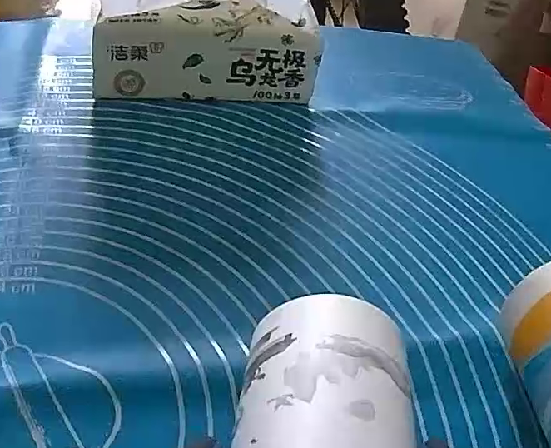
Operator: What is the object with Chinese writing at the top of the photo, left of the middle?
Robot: a pack of tissues
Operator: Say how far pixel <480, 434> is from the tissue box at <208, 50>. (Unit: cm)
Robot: Estimated: 25.0 centimetres.
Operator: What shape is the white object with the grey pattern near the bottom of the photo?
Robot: It is shaped like a cylinder.
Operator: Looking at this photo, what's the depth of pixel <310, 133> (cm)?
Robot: Its depth is about 36.0 centimetres.
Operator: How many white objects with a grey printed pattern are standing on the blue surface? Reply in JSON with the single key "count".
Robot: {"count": 1}
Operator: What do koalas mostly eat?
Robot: eucalyptus leaves
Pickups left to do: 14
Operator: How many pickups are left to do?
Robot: There are 14 pickups left to do.
